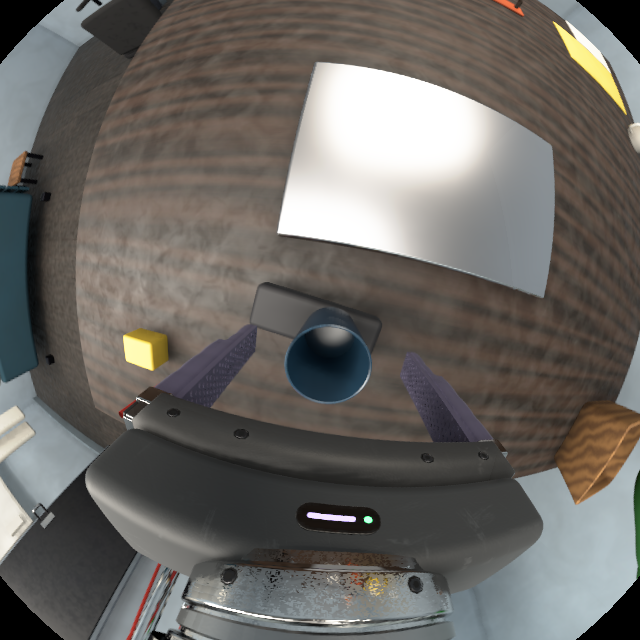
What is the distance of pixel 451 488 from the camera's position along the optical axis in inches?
2.02

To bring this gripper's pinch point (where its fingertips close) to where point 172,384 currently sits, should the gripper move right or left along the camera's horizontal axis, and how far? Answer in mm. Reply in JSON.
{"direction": "left", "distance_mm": 76}

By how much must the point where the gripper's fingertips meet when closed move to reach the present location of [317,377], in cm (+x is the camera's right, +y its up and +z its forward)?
(-1.2, -3.4, 5.2)

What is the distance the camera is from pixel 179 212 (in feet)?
1.036

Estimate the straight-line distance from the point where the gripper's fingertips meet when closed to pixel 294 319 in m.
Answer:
0.115

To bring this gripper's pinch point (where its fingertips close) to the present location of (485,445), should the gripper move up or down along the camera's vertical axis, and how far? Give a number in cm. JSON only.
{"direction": "down", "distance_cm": 2.0}

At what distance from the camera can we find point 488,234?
10.94 inches

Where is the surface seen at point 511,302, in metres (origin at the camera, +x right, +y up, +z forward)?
(0.314, 0.029, 0.320)

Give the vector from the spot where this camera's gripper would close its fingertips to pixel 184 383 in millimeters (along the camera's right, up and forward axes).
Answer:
(-72, -2, -107)

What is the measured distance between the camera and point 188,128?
0.279 meters

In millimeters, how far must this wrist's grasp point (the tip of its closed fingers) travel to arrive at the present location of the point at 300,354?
69

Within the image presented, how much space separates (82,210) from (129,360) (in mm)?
357

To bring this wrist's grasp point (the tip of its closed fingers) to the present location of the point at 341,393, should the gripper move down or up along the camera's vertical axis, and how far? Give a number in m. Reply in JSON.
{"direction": "down", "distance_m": 0.043}

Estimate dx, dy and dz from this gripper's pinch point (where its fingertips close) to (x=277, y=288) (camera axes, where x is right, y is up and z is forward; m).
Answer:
(-0.063, 0.067, 0.100)

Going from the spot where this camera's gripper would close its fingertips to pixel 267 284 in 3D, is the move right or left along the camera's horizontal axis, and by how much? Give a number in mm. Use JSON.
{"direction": "left", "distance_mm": 76}

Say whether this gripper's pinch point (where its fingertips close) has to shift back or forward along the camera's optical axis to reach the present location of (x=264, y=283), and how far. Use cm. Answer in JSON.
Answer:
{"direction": "forward", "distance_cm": 10.2}

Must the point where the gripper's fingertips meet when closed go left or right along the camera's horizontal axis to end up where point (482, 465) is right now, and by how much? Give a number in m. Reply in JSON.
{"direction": "right", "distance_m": 0.045}

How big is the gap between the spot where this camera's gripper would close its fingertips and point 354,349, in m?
0.086

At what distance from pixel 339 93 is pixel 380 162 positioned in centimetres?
12.7

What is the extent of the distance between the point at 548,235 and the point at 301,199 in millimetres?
401
